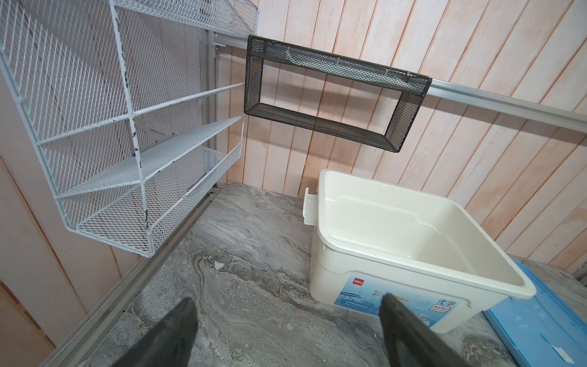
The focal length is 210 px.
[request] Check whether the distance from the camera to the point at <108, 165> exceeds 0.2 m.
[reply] yes
